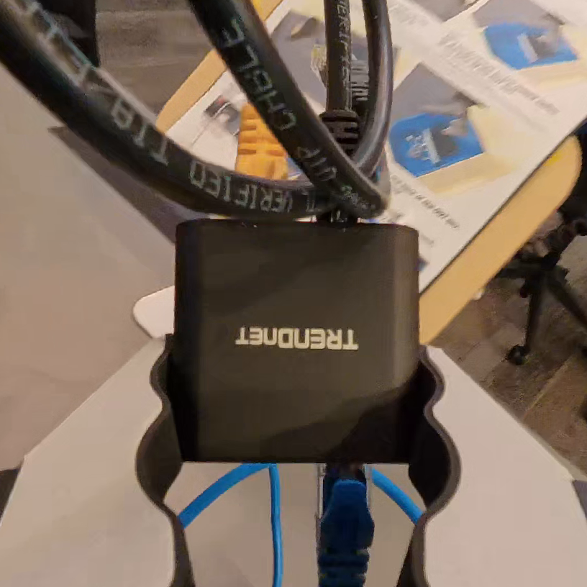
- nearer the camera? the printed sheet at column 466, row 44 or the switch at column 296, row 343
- The switch.
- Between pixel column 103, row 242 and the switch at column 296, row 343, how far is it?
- Roughly 64.2 cm.
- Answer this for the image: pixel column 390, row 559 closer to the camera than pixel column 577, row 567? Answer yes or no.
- No.
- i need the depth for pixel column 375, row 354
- Roughly 11.8 cm.
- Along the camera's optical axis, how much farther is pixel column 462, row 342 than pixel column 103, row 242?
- Roughly 125.0 cm.
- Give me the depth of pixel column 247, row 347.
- Roughly 11.8 cm.
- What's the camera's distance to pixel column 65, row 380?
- Roughly 54.8 cm.
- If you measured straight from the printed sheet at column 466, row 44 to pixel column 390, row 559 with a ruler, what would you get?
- Roughly 45.7 cm.
